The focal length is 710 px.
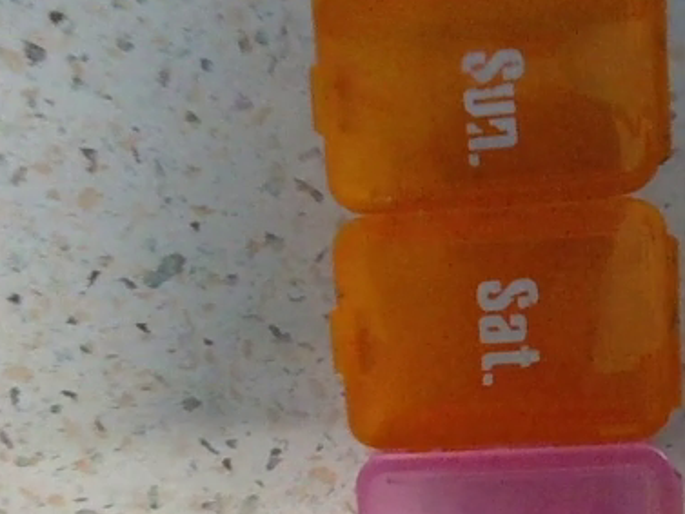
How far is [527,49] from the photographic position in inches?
3.10

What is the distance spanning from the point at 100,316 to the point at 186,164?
1.11 inches

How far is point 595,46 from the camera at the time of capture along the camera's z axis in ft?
0.253

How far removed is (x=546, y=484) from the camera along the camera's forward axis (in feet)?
0.269

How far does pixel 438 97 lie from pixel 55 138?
0.065m

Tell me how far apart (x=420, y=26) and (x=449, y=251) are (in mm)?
26

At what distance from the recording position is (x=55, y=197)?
117mm

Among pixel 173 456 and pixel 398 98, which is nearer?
pixel 398 98

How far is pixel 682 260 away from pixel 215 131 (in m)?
0.072

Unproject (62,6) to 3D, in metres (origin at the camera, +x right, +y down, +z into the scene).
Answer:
(-0.042, -0.038, 0.114)

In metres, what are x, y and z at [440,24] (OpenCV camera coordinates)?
(0.011, -0.026, 0.081)

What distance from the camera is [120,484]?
12.0cm

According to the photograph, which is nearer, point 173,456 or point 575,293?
point 575,293

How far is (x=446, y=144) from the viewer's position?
0.082 m

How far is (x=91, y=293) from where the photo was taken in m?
0.118

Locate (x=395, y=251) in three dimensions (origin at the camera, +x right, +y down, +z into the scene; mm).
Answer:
(6, -1, 83)

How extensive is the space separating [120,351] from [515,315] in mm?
66

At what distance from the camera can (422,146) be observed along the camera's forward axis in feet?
0.270

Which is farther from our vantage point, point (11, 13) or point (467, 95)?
point (11, 13)

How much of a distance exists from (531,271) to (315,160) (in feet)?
0.135

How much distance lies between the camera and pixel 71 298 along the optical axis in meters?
0.118
